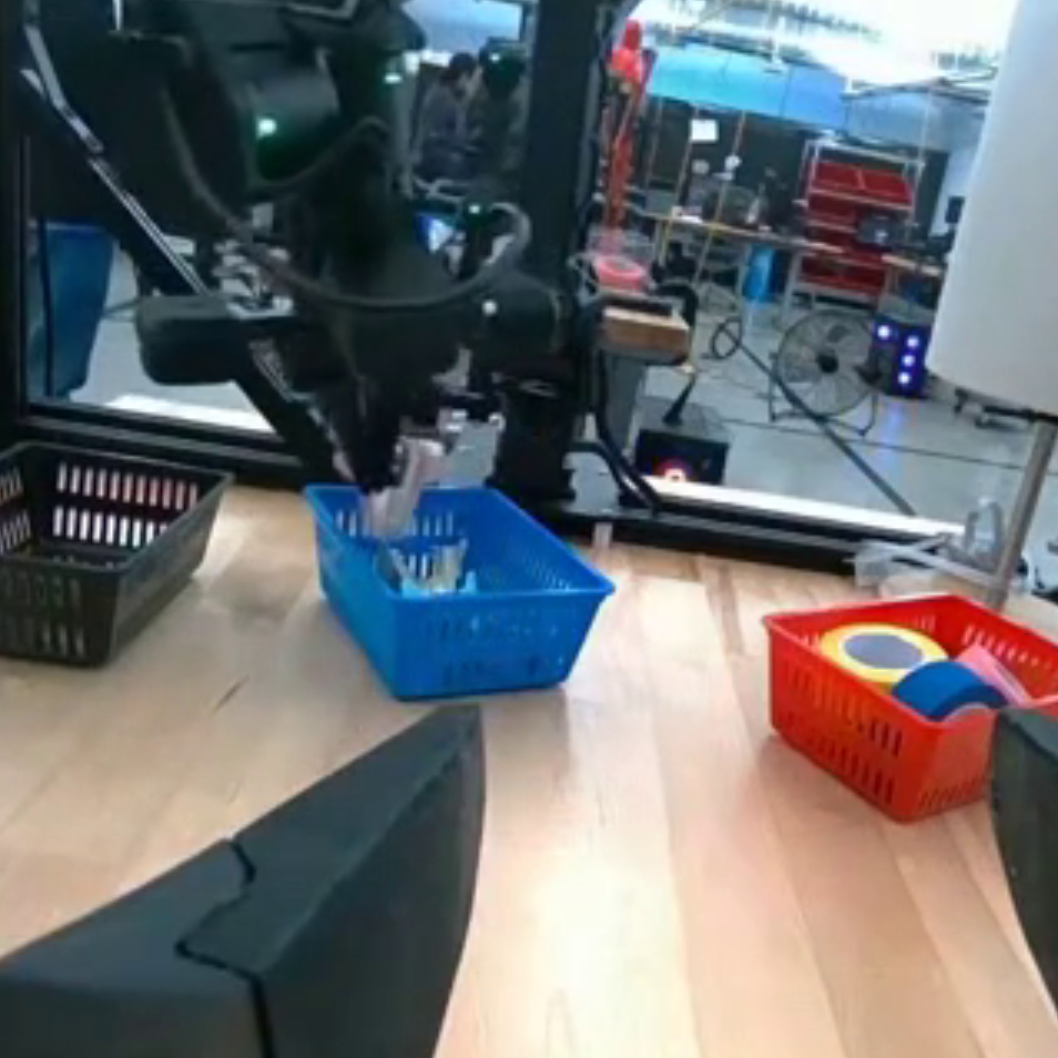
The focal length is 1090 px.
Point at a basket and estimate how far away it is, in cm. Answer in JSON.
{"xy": [906, 760], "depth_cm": 45.5}
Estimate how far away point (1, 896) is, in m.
0.33
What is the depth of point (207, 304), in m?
0.45
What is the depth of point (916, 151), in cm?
425.9
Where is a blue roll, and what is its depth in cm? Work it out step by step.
Location: (943, 690)
Opposite edges: (901, 698), (986, 682)
Size in the image = √((986 - 901)² + (698 - 682)²) = 86 px
Physical size ≈ 3.7 cm
Depth = focal length · physical size / size in the image = 1090 · 3.7 / 86 = 46.9 cm
